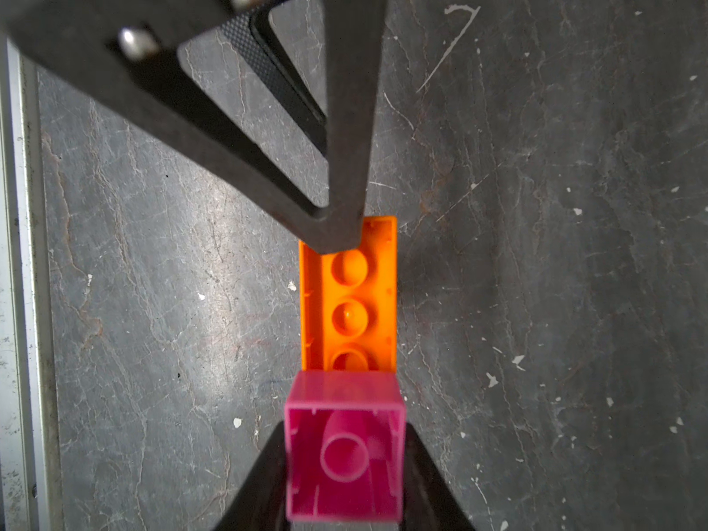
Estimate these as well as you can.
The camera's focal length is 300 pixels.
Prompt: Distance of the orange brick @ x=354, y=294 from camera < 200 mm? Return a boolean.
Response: true

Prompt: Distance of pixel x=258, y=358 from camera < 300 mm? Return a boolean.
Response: true

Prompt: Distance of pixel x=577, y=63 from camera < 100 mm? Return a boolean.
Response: false

